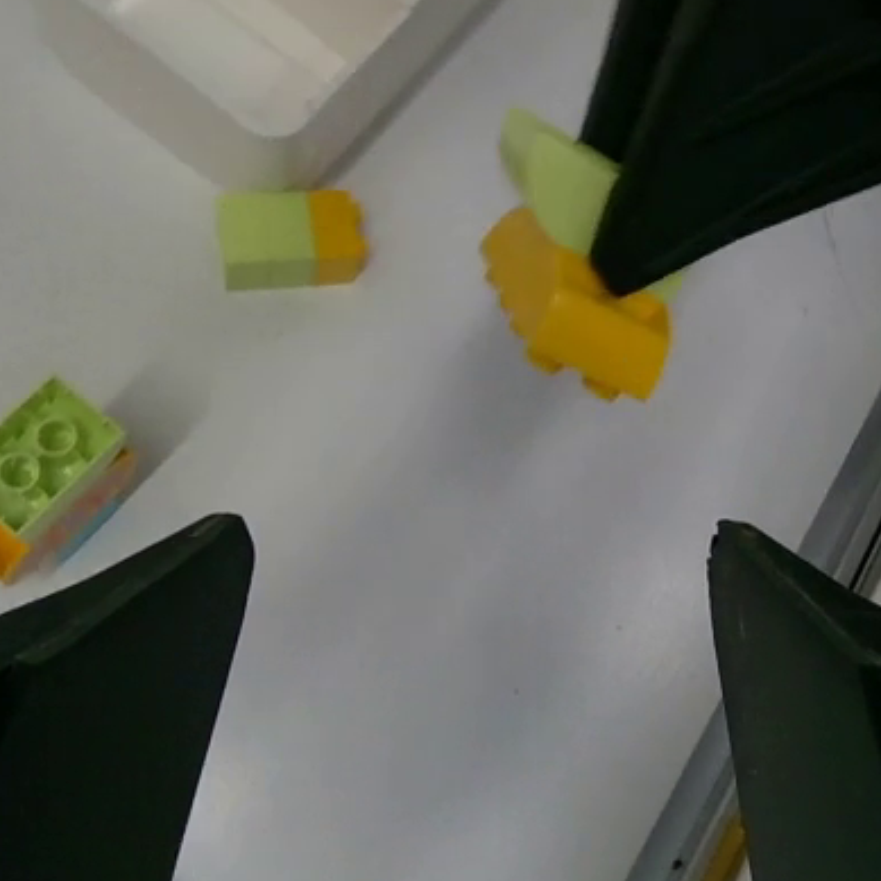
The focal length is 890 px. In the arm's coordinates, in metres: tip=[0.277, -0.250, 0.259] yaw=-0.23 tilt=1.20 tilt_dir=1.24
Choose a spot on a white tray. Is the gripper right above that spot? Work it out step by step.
White tray: pixel (252, 26)
Spot straight below the gripper: (337, 649)
Error right in the image ≈ -0.061 m
Error up in the image ≈ 0.292 m
Image right, in the arm's axes = (cos(yaw), sin(yaw)) = (cos(-0.23), sin(-0.23)) = (0.974, -0.228)
Image up, in the arm's axes = (-sin(yaw), cos(yaw)) = (0.228, 0.974)
Move = error right * image right + error up * image up = -0.061 * (0.974, -0.228) + 0.292 * (0.228, 0.974) = (0.007, 0.298) m
Goal = tip + move = (0.277, -0.250) + (0.007, 0.298) = (0.284, 0.048) m
Length of the move = sqrt(0.007^2 + 0.298^2) = 0.298 m
Lined up (within 0.02 m)? 0.298 >= 0.02, so no
